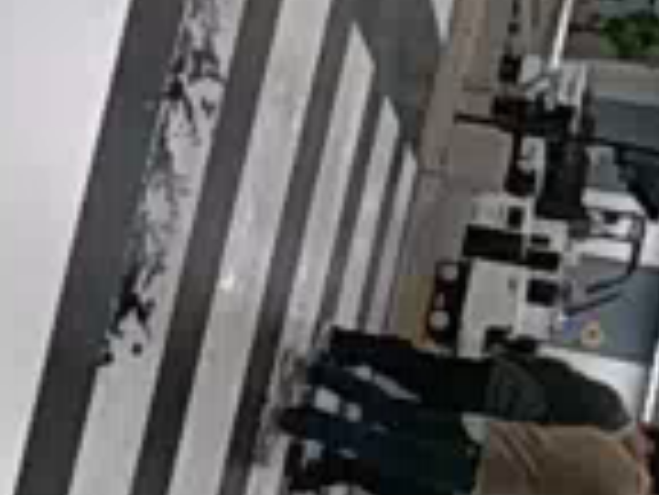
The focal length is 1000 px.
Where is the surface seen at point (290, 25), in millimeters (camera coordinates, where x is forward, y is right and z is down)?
(3482, -141, -763)

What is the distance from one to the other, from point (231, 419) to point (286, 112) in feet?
3.75

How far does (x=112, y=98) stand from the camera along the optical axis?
231.6 cm

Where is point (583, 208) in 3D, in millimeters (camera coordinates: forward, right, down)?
(10323, 2559, -383)

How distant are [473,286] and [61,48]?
7055 millimetres

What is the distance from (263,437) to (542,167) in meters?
5.86

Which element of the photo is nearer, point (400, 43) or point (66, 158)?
point (66, 158)

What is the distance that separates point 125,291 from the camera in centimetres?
257.8

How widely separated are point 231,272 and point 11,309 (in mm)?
2739

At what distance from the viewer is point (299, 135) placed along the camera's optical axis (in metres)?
3.85

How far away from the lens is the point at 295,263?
4.10 m

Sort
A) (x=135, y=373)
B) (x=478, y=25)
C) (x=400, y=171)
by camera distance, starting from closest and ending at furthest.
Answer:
1. (x=135, y=373)
2. (x=400, y=171)
3. (x=478, y=25)

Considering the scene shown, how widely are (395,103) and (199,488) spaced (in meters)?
2.77

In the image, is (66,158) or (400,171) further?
(400,171)

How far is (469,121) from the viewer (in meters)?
6.84

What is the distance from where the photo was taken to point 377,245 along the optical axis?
580.6 centimetres

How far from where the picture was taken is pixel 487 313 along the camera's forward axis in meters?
7.48

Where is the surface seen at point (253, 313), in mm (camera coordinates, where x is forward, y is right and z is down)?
(3712, -288, 251)

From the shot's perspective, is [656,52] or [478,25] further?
[656,52]

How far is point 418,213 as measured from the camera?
6.79 meters

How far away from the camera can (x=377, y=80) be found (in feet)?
16.32

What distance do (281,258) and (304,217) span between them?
298 mm

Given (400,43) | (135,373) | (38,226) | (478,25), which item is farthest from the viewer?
(478,25)
